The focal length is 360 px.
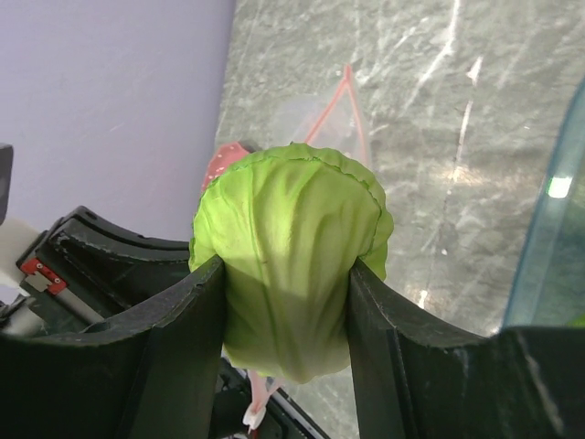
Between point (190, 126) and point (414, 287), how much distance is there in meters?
0.547

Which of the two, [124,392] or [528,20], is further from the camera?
[528,20]

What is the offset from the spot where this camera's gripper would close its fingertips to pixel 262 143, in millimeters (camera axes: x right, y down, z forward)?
(-53, -137, 421)

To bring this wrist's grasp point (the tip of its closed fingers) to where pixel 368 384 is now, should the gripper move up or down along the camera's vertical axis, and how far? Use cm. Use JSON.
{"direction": "down", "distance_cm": 2.2}

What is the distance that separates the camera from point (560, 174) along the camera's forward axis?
0.197 meters

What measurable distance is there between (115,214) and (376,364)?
2.231 ft

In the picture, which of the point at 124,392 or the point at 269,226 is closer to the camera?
the point at 124,392

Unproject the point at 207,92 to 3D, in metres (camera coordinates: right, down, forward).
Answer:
(-0.185, -0.249, 0.716)

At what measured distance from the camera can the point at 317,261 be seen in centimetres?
12.2

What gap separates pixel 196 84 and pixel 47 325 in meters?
0.616

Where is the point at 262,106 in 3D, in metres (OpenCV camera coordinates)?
(-0.059, -0.178, 0.577)

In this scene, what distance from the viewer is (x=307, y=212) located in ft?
0.403

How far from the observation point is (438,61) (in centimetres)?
34.0

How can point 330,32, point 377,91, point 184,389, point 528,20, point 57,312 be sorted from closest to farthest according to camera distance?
point 184,389 → point 57,312 → point 528,20 → point 377,91 → point 330,32

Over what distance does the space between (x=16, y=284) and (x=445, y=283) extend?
12.14 inches

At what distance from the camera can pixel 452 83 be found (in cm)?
32.9

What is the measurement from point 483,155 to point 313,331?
252mm

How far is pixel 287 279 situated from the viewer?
12.1 centimetres

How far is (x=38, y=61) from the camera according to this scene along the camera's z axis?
1.805ft

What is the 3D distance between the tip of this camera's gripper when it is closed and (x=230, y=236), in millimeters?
32

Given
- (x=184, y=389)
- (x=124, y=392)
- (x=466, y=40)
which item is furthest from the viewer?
(x=466, y=40)

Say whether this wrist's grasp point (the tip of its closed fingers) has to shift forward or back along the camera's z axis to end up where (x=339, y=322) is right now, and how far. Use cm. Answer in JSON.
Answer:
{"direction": "back", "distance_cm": 2.2}

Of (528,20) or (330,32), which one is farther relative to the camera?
(330,32)

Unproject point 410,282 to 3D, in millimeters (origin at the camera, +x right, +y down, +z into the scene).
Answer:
(109, 63, 351)

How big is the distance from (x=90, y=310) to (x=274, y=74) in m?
0.470

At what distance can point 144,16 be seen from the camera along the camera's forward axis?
2.051 ft

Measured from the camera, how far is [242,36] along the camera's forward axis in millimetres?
643
